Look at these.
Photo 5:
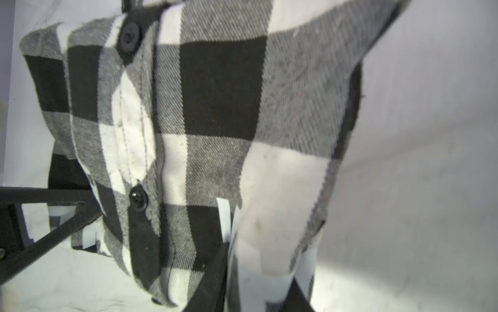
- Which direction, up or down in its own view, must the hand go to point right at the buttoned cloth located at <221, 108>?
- Up
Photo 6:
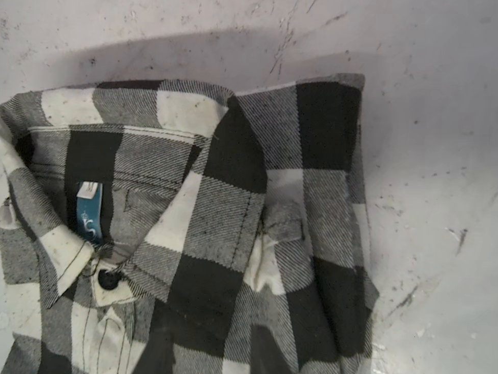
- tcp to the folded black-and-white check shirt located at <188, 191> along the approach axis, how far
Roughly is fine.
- Approximately 8 cm
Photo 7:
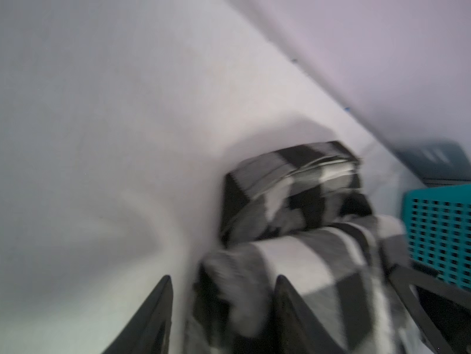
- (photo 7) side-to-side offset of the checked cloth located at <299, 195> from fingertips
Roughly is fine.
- Right 6 cm
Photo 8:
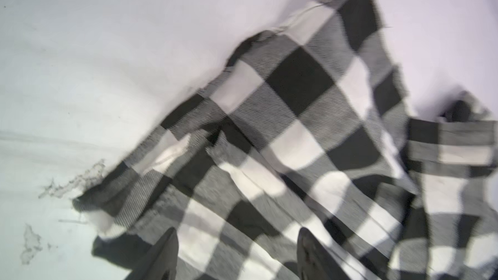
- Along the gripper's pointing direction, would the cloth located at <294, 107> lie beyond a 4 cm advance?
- Yes
